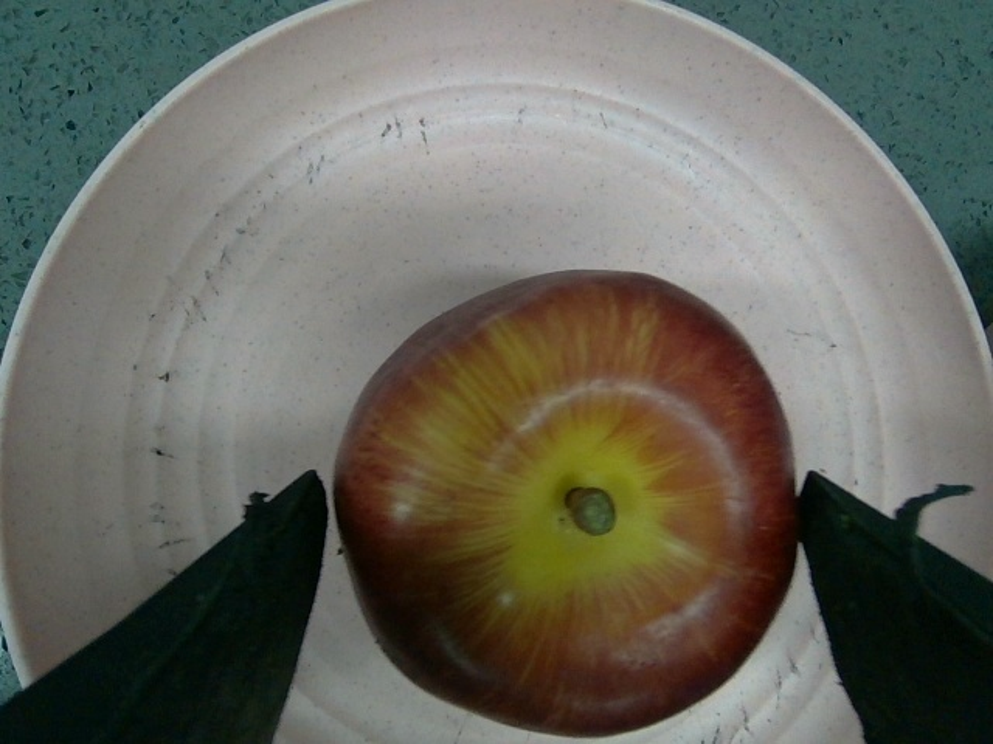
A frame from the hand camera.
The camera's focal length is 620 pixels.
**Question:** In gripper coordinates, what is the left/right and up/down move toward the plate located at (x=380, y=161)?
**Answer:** left: 4.0 centimetres, then up: 3.6 centimetres

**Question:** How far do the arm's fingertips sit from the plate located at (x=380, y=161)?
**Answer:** 10.3 centimetres

